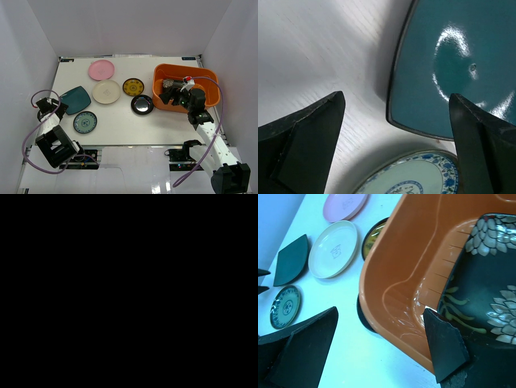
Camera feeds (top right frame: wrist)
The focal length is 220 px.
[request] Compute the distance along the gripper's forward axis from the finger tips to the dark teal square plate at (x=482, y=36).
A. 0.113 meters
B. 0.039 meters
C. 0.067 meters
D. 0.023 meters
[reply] C. 0.067 meters
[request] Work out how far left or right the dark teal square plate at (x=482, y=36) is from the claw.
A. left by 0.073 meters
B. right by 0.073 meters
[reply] B. right by 0.073 meters
